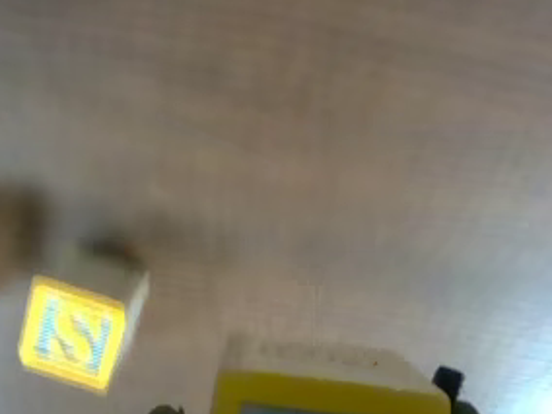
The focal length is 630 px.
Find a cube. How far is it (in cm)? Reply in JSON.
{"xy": [82, 310], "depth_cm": 19.6}
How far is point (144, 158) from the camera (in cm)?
21.3
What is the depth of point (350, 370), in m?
0.083
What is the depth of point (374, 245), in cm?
21.7
